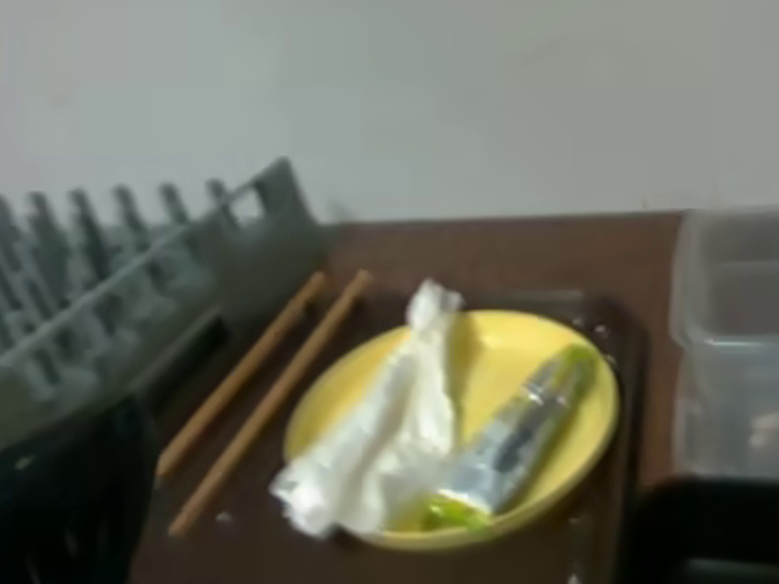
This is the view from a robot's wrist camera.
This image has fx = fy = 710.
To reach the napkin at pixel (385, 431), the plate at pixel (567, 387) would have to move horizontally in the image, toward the left.
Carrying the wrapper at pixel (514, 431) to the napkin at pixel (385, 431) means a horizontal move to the left in the frame.
